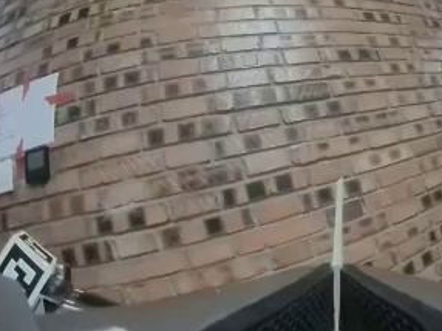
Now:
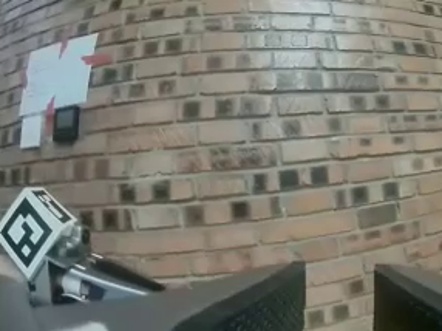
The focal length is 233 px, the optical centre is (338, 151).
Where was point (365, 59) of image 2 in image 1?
[314, 70]
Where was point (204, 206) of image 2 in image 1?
[179, 227]
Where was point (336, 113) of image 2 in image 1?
[292, 123]
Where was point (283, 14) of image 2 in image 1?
[232, 37]
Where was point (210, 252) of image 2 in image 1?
[192, 271]
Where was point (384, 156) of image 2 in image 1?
[342, 157]
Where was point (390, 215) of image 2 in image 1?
[356, 211]
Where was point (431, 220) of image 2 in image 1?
[396, 210]
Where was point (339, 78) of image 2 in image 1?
[291, 90]
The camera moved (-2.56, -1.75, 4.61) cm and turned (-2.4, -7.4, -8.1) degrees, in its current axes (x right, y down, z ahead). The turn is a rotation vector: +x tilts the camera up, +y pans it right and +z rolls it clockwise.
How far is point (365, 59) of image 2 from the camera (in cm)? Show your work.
Match in image 1: (314, 70)
Lens distortion: small
With the camera's turn undone = (314, 70) rotated by (2.4, 7.4, 8.1) degrees = (356, 59)
Shift in x = 356 - 365 = -9 px, too small to triangulate
Depth ≈ 65.2 cm
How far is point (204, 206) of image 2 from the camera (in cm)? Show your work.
Match in image 1: (179, 227)
Lens distortion: too large to triangulate
Depth ≈ 49.2 cm
